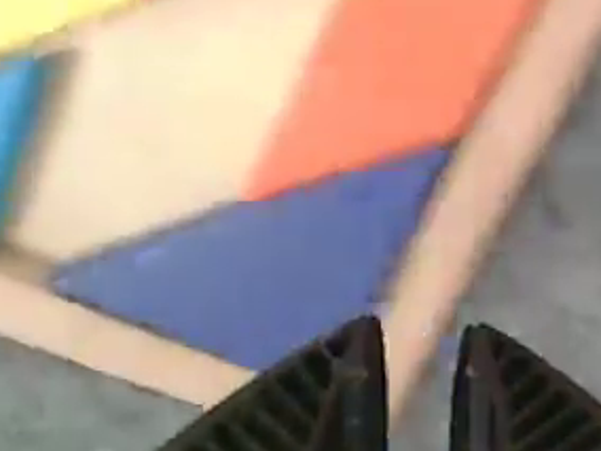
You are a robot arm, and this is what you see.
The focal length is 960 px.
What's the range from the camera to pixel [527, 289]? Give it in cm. About 16.5 cm.
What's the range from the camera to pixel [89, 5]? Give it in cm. About 14.7 cm.
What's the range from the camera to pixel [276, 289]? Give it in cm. About 16.4 cm.
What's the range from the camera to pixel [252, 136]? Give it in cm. About 15.6 cm.
